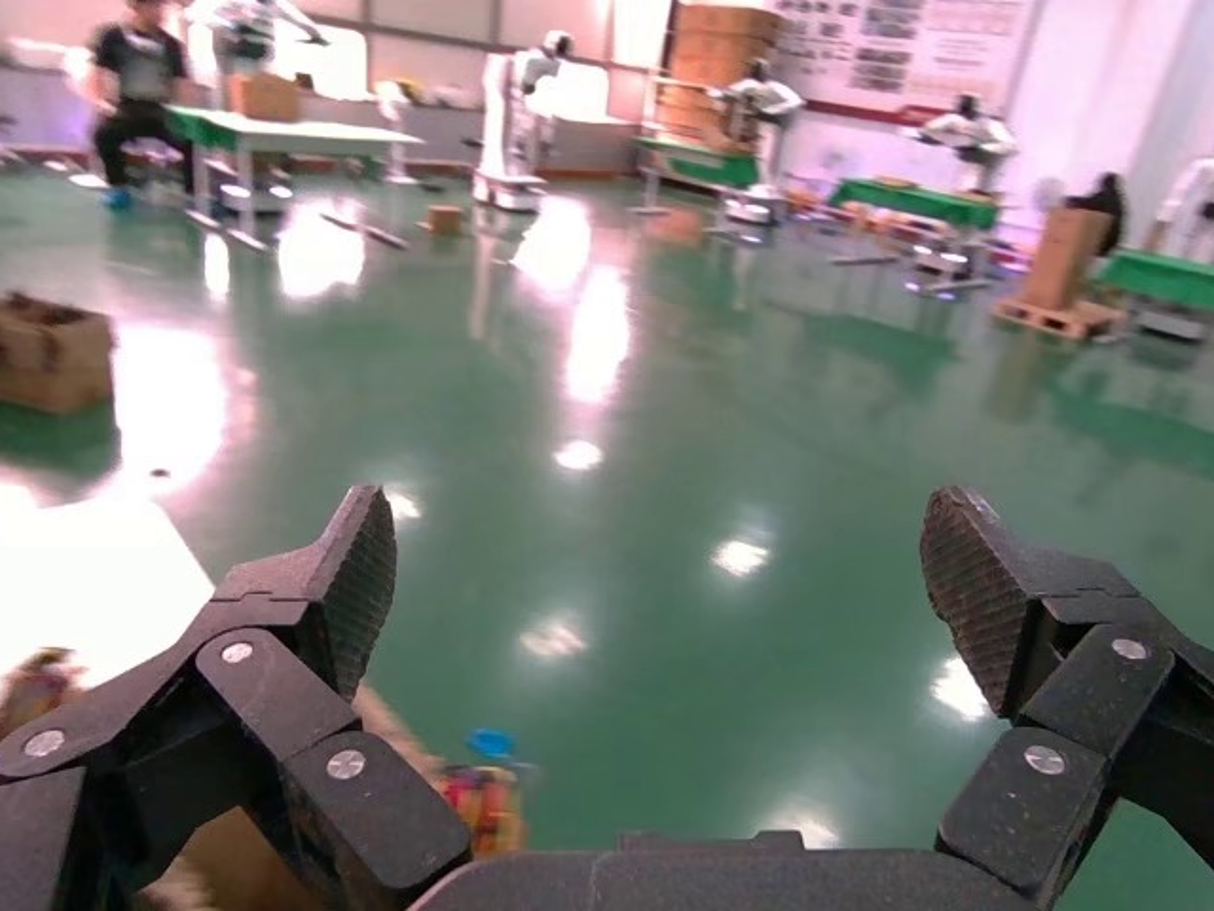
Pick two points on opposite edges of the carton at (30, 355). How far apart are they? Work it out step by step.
True size ~ 35.6 cm
Endpoints: (19, 403), (43, 301)
Apparent size = sqrt((43 - 19)**2 + (403 - 301)**2) = 105 px
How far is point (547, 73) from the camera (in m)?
7.027
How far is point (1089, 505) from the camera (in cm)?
325.5
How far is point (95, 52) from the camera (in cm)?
504.4
